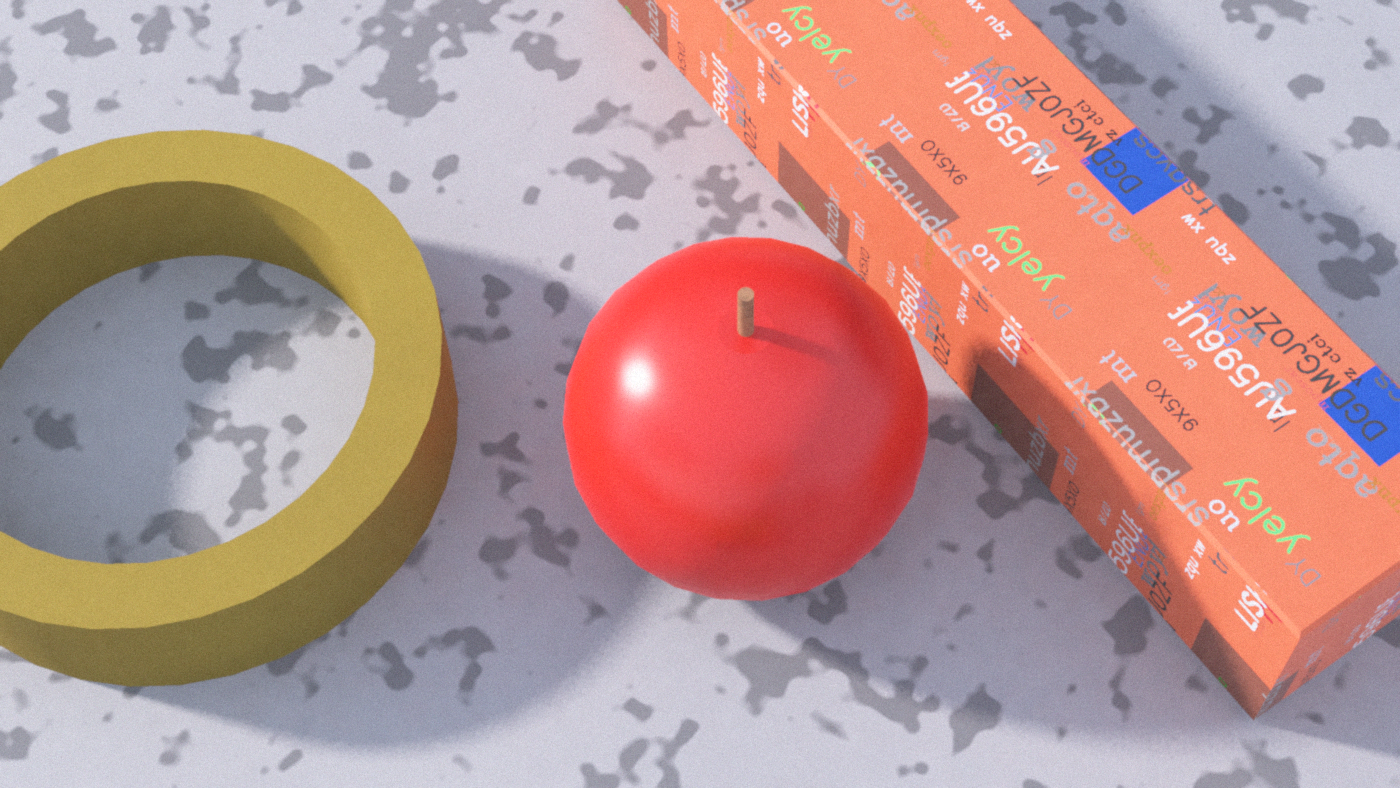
The spot at pixel (x=263, y=197) appears at a camera distance of 0.377 m.
Measured from the camera, the spot at pixel (x=191, y=336) is 0.390 m away.
The spot at pixel (x=374, y=213) lies at roughly 0.374 m from the camera.
The camera sees the spot at pixel (x=1170, y=602) at a depth of 0.351 m.
The distance from the camera to the spot at pixel (x=884, y=209) is 0.368 m.
The real-world distance between the spot at pixel (x=374, y=213) and the spot at pixel (x=1383, y=607) is approximately 0.184 m.
The spot at pixel (x=884, y=209) and the spot at pixel (x=263, y=197) sit about 0.111 m from each other.
